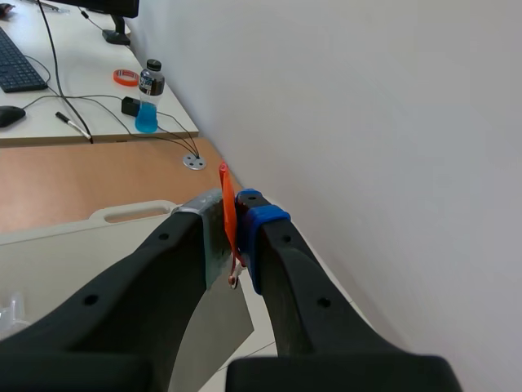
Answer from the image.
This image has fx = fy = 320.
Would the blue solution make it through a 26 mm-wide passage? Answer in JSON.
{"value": false}
